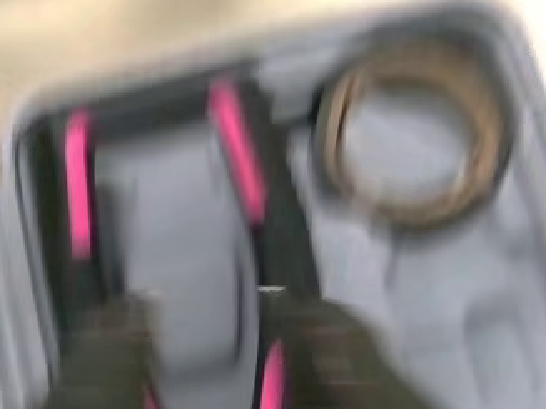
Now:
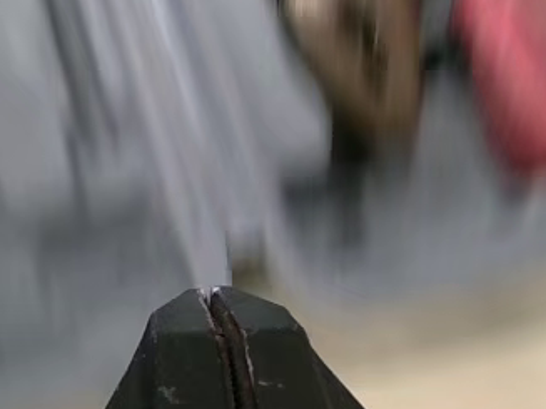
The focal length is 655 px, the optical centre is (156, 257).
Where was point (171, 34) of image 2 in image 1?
out of view
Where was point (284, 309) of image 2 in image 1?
out of view
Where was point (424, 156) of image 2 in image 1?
out of view
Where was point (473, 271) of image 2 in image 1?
out of view
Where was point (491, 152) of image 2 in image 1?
out of view
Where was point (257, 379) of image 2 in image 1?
on the gripper
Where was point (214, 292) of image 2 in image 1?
out of view
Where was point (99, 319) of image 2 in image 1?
out of view
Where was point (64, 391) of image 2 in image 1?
out of view
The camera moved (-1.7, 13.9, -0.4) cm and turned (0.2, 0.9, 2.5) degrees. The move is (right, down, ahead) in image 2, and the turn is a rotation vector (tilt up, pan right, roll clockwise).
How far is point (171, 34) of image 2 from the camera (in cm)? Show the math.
In image 1: out of view, so can't triangulate
Estimated depth ≈ 13.5 cm
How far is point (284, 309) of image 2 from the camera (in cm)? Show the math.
In image 1: out of view, so can't triangulate
Estimated depth ≈ 8.4 cm
